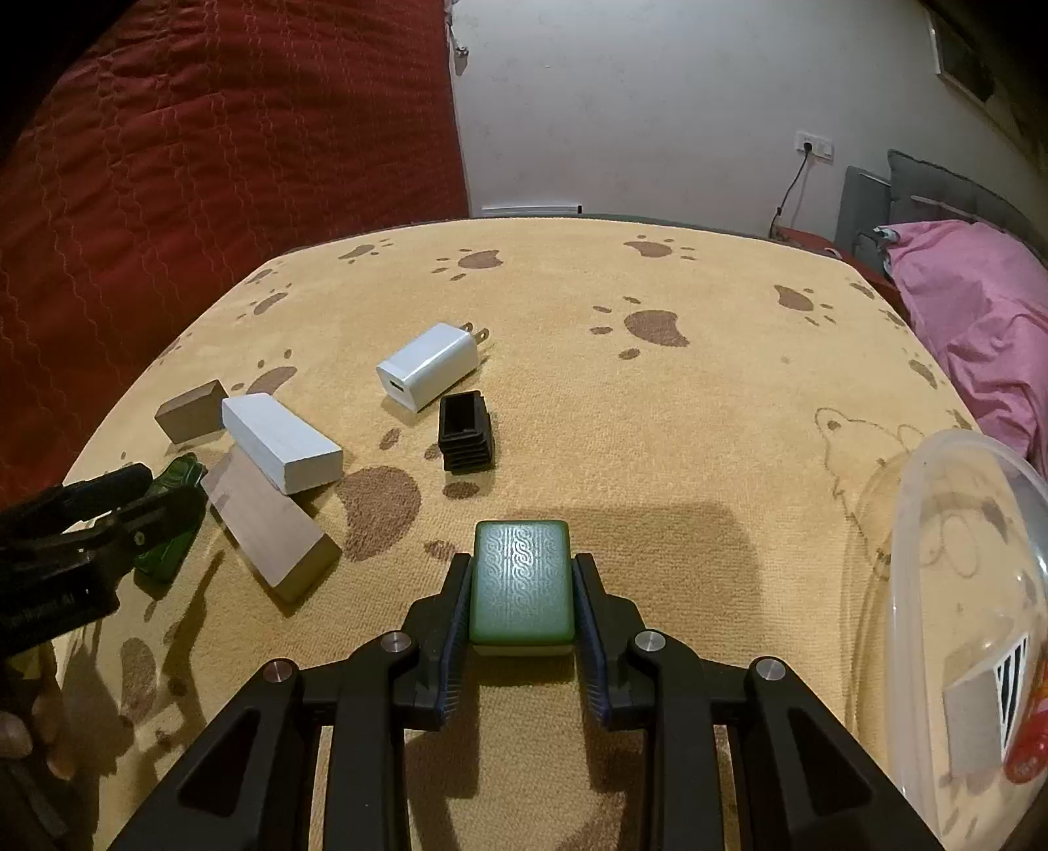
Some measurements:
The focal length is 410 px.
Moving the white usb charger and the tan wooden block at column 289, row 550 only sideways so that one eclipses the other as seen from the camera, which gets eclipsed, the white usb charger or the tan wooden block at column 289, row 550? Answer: the white usb charger
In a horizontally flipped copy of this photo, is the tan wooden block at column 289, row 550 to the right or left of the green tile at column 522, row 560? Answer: right
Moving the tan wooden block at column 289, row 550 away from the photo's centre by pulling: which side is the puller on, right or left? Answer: left
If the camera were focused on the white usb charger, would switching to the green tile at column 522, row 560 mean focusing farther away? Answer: no
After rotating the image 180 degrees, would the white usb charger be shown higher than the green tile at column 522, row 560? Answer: no
